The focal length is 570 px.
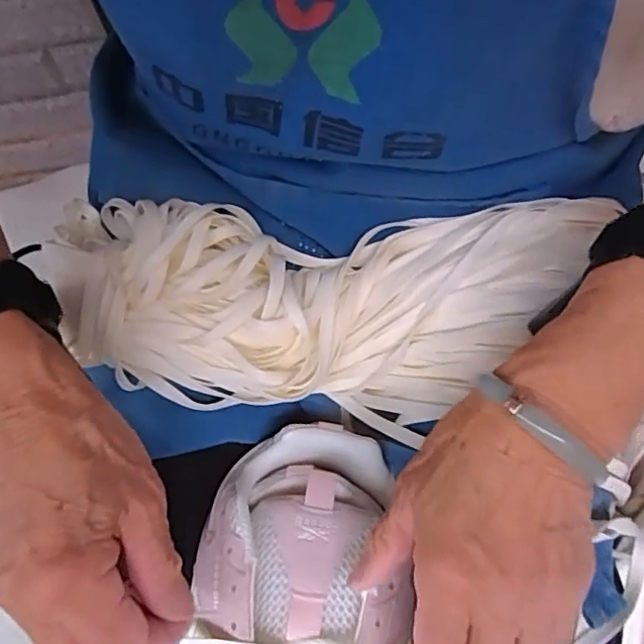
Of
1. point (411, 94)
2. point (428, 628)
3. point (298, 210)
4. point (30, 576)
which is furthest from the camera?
point (298, 210)

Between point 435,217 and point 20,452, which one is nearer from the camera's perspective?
point 20,452

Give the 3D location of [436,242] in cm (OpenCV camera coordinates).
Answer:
(6.8, -4.7, 34.3)

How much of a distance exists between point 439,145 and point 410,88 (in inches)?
1.41

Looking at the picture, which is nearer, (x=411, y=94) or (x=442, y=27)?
(x=442, y=27)

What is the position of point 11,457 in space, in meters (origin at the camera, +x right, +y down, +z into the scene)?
(-0.121, 0.053, 0.223)

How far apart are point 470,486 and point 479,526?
0.60 inches

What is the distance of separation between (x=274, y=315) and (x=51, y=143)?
0.623m

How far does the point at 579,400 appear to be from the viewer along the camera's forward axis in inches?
8.82

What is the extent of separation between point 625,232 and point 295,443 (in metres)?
0.203

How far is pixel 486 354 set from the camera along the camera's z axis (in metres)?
0.319

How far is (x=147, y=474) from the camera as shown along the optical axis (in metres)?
0.242

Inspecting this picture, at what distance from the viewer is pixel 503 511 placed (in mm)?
222

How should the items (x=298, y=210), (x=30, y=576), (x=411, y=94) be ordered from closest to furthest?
(x=30, y=576)
(x=411, y=94)
(x=298, y=210)

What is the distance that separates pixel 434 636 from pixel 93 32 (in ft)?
2.246

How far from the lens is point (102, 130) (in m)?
0.386

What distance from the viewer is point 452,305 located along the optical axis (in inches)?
12.98

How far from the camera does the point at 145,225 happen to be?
0.330 metres

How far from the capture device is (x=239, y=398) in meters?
0.334

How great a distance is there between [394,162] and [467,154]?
0.124 feet

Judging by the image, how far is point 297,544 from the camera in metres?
0.288

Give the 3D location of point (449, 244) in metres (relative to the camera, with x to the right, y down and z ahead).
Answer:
(0.076, -0.046, 0.341)

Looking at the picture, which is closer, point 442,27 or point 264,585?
point 442,27
